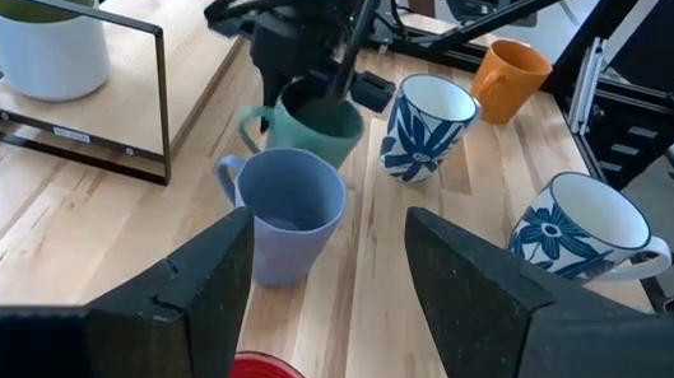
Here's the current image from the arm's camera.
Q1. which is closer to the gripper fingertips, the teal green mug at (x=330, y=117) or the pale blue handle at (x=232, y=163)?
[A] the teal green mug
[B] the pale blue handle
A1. [B] the pale blue handle

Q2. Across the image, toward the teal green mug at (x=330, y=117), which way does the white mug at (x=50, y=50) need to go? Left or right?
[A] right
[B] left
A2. [A] right

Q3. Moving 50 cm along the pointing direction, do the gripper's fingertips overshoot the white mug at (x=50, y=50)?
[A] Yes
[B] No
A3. [A] Yes

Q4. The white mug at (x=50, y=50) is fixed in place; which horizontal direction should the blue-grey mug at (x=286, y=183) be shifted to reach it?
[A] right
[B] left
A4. [B] left

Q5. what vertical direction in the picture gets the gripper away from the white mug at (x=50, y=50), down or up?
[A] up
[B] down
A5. [B] down

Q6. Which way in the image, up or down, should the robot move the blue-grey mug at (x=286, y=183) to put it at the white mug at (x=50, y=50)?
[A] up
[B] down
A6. [A] up

